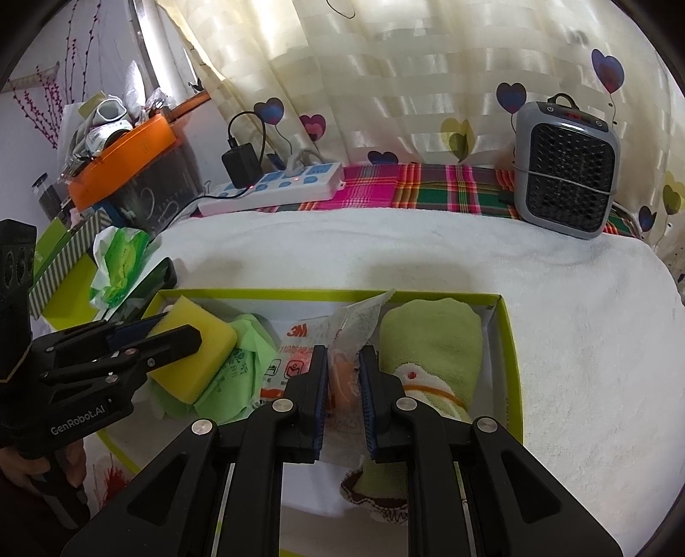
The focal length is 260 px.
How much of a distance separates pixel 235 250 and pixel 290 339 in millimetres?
178

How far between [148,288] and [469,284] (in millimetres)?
341

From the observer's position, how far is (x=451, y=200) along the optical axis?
0.283m

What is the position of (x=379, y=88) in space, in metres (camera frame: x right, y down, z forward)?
(0.052, -0.267, 0.278)

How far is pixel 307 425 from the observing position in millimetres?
71

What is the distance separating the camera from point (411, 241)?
0.771ft

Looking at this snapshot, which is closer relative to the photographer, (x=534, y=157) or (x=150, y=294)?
(x=534, y=157)

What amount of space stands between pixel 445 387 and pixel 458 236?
17.3 cm

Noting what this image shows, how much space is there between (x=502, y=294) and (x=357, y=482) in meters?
0.161

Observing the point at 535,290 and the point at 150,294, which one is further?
the point at 150,294

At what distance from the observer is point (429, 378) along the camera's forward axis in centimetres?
10.2

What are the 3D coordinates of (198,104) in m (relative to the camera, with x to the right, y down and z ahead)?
(-0.289, -0.374, 0.383)

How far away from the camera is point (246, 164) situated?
35.8 centimetres

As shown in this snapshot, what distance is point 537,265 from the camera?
0.182m

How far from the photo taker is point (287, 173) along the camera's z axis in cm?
36.4

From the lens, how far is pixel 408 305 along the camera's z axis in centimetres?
13.5

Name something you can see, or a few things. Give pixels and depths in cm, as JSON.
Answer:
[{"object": "white towel", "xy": [556, 321], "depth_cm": 14.2}, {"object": "box", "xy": [509, 364], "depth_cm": 10.9}, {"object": "green towel", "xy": [428, 342], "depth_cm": 11.5}, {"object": "sponge", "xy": [194, 359], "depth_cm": 14.3}]

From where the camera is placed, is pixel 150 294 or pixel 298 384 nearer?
pixel 298 384
